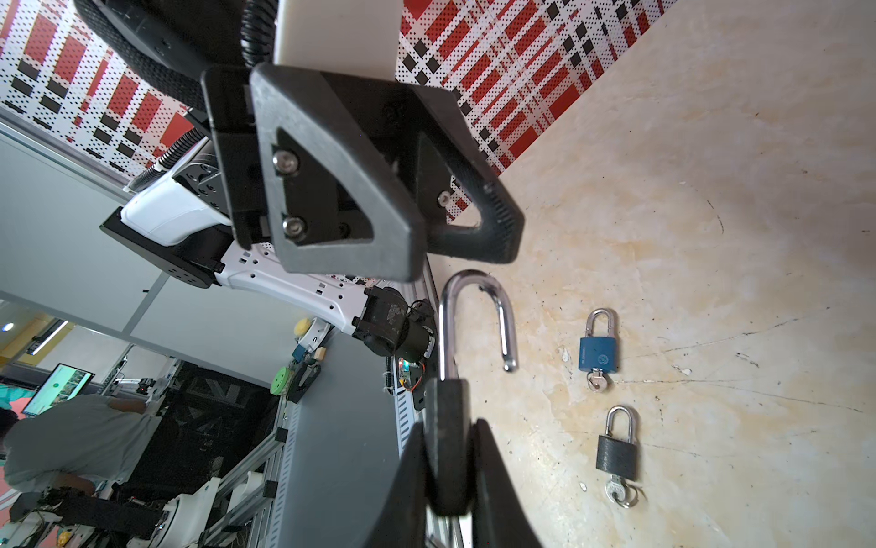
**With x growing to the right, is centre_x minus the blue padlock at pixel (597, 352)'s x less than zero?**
Yes

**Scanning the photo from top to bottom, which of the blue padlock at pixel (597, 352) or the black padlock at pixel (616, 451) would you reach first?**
The blue padlock

